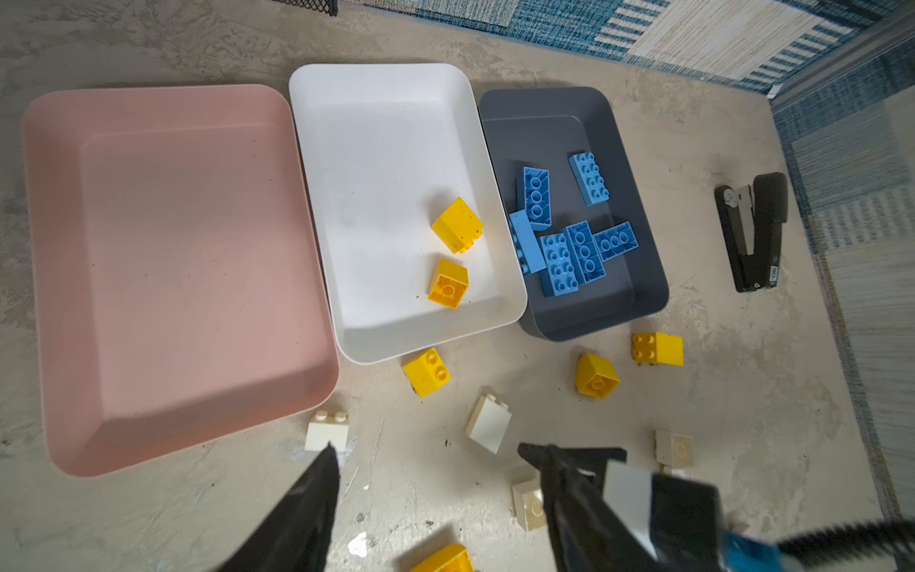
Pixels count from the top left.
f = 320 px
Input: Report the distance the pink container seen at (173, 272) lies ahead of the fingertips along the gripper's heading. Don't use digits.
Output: Seven inches
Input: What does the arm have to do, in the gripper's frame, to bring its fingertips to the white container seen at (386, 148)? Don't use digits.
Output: Left by two inches, then up by two inches, then forward by twelve inches
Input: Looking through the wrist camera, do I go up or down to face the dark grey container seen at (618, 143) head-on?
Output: Up
